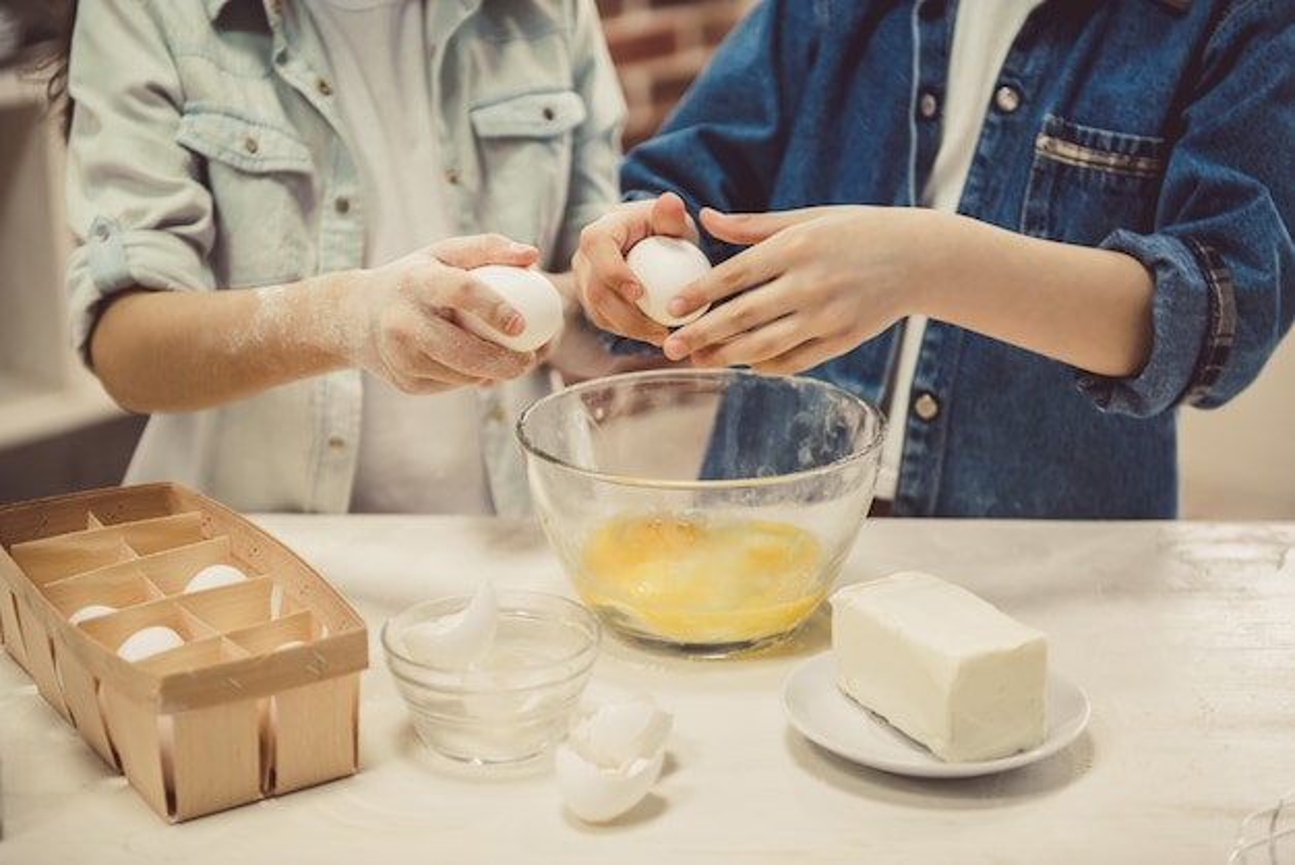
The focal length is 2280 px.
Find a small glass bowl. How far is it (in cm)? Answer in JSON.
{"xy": [499, 679], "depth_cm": 124.7}
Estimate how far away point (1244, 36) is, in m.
1.47
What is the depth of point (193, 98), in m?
1.59
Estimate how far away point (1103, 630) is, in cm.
137.3
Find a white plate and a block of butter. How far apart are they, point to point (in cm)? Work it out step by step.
White plate: at (892, 743), depth: about 121.3 cm
Block of butter: at (940, 665), depth: about 117.9 cm
Offset across the image: about 5.0 cm
Depth offset = 121.3 - 117.9 = 3.4 cm
Straight-line distance = sqrt(offset across the image^2 + depth offset^2) = sqrt(5.0^2 + 3.4^2) = 6.0 cm
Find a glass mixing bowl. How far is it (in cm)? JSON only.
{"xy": [700, 501], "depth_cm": 129.8}
